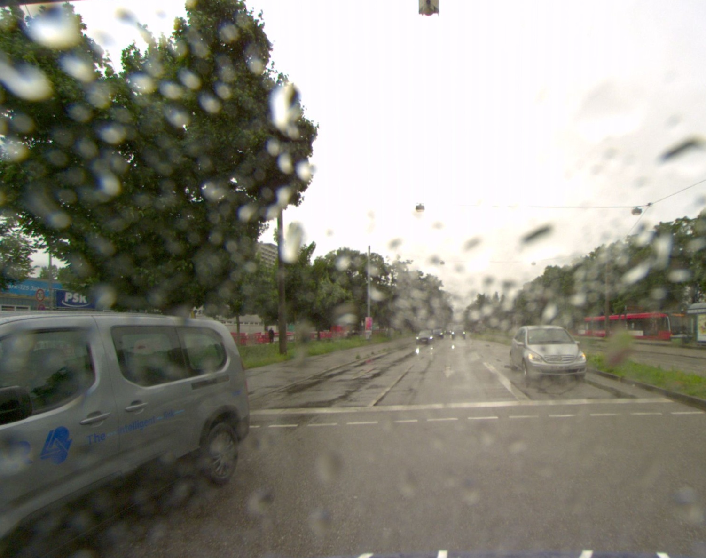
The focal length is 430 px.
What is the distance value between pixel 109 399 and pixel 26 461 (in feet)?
2.36

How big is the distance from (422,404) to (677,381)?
6079 millimetres

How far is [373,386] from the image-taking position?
12.9 m

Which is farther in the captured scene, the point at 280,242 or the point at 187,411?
the point at 280,242

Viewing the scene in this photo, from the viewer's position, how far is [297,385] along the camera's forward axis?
1402cm

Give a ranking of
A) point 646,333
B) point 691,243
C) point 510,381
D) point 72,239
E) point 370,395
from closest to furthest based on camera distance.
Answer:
point 370,395 → point 510,381 → point 72,239 → point 646,333 → point 691,243

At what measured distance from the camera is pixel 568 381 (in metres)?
11.2

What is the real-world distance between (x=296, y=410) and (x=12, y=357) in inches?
284

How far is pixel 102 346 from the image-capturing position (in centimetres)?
370

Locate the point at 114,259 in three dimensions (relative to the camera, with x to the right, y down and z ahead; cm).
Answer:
(-618, -38, 1339)

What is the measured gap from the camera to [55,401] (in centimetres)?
411

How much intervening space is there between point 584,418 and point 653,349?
83.3 feet

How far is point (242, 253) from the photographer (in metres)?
15.3

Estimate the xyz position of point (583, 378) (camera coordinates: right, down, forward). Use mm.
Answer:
(6385, 2692, 10616)

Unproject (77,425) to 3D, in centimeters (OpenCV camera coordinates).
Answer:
(-181, 101, 326)

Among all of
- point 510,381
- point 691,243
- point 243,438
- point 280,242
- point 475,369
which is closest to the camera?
point 243,438

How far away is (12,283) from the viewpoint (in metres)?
19.2

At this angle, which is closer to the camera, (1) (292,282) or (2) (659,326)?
(1) (292,282)

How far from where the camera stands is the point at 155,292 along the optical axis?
13.5m

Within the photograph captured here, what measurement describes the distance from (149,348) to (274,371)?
14537 mm

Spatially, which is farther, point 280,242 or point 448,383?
point 280,242

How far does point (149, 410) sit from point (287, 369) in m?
14.9

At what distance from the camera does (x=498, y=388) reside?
10.9 m
